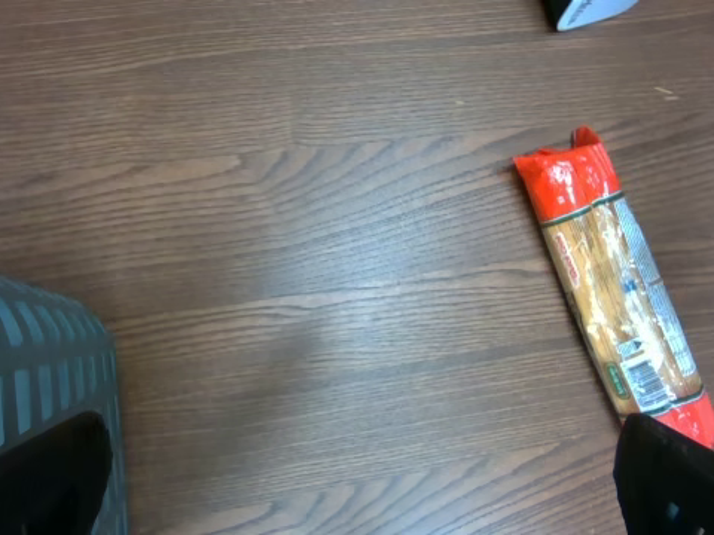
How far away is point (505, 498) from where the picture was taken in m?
0.408

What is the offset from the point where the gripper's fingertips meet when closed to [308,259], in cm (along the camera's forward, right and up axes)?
(30.4, -3.9, 4.1)

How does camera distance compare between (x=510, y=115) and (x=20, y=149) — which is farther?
(x=510, y=115)

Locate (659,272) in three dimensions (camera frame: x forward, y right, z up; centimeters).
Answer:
(42.0, 26.5, -0.5)

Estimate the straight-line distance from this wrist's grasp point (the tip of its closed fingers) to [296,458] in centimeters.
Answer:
31.7

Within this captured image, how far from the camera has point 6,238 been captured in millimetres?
365

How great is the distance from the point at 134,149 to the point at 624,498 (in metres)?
0.399

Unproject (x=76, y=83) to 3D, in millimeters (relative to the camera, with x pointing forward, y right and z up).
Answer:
(382, -224, 147)

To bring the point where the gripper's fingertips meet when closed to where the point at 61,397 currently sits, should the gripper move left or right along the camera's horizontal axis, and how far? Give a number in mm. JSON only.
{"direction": "left", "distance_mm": 152}

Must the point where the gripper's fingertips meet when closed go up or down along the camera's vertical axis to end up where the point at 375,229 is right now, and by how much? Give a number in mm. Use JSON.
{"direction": "up", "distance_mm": 66}

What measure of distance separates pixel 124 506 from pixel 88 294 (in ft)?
0.527

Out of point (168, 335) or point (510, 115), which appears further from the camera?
point (510, 115)

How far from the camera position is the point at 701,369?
44.5 cm

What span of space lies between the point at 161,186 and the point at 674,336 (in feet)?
1.472

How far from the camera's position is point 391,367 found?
402 mm

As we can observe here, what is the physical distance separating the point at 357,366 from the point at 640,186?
31.3 centimetres

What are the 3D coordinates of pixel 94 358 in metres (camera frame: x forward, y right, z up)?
(0.311, -0.170, -0.059)

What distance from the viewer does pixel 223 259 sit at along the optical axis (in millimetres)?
389

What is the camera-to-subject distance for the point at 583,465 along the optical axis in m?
0.420

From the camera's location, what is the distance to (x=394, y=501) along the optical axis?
1.292ft

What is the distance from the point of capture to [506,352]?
41.8 centimetres

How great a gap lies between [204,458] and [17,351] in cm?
20.4

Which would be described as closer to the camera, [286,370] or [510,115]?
[286,370]

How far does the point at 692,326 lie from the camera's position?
447 mm

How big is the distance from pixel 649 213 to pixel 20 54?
1.828 feet
